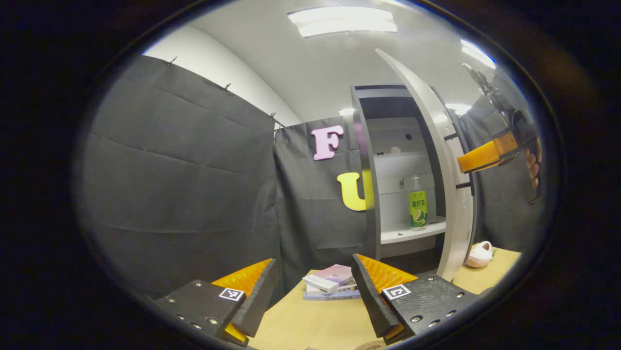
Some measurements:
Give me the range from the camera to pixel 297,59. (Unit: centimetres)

About 153.3 centimetres

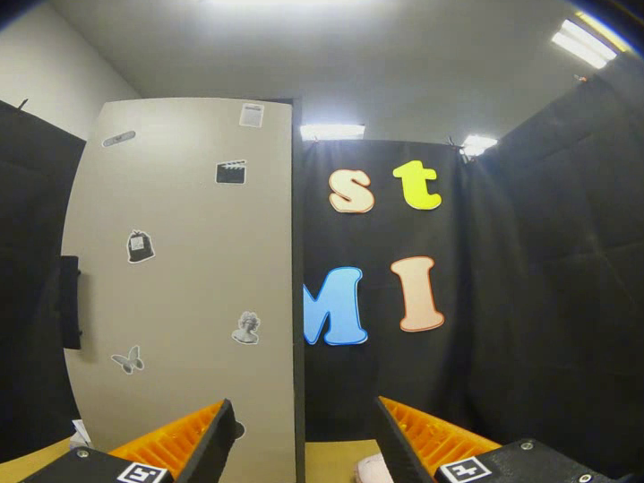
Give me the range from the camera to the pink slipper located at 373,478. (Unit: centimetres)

About 36.7 centimetres

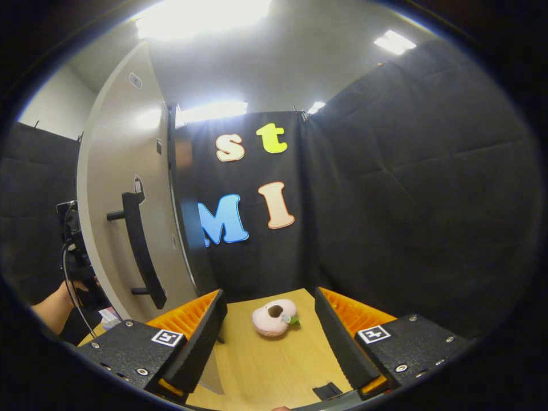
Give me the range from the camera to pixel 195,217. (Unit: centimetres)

About 59.6 centimetres

